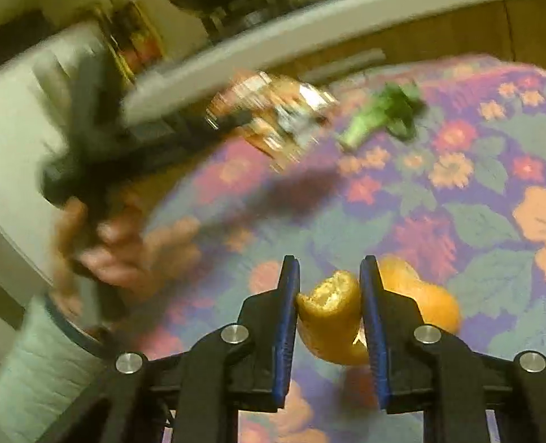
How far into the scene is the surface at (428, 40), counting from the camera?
It's 45.7 centimetres away.
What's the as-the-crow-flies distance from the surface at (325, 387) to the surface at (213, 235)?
Around 22.4 centimetres, point to point.
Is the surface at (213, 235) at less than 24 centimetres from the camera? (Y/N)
N.
